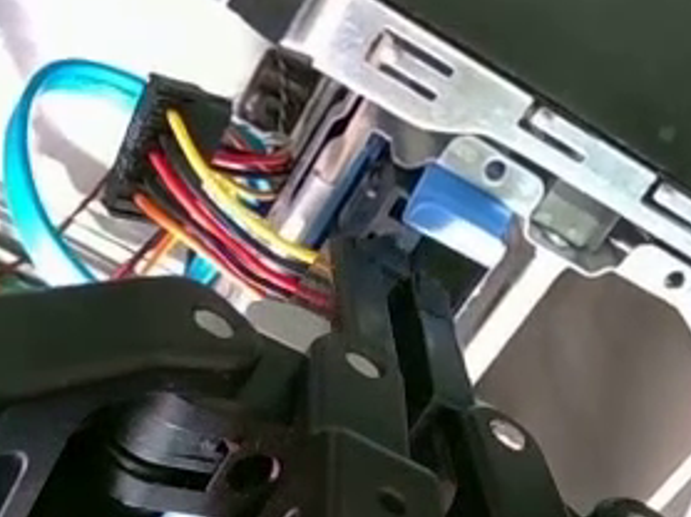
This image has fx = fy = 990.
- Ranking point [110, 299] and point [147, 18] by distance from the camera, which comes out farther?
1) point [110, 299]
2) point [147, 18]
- 2)
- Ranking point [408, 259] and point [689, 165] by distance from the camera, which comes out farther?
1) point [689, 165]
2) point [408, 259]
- 2)
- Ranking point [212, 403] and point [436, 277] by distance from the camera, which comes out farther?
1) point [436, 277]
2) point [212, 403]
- 1)
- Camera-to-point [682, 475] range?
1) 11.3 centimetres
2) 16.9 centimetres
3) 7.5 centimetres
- 2)
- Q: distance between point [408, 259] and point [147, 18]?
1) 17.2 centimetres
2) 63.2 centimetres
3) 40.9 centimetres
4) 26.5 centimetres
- 1)
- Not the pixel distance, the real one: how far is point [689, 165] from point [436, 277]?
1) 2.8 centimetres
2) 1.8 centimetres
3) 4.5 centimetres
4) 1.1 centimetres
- 3)
